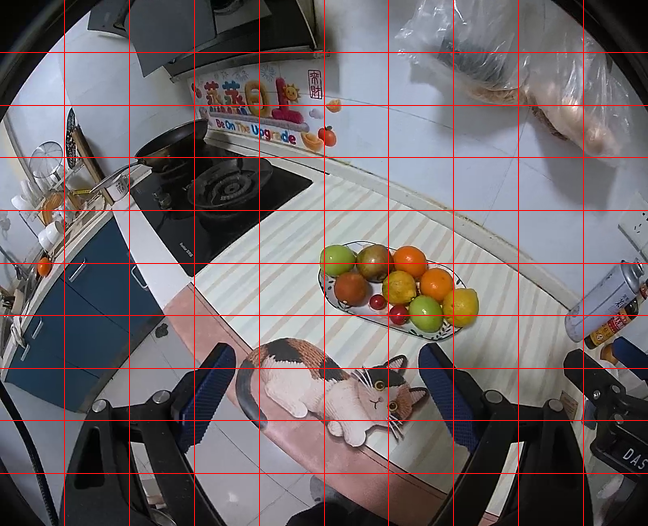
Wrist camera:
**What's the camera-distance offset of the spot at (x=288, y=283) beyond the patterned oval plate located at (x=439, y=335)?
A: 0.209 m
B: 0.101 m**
B

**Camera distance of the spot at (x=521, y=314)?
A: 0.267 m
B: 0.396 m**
B

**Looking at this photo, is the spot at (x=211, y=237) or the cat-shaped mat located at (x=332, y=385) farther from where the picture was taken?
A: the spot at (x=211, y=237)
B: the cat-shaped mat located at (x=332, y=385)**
A

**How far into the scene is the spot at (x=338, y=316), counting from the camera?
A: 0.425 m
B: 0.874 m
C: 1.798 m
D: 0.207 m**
A

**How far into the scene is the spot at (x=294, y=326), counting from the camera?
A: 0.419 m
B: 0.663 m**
A

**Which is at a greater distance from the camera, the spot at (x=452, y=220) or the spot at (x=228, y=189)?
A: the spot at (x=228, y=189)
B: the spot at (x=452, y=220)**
A

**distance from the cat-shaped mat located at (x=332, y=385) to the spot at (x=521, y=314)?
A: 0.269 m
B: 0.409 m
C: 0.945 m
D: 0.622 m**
B

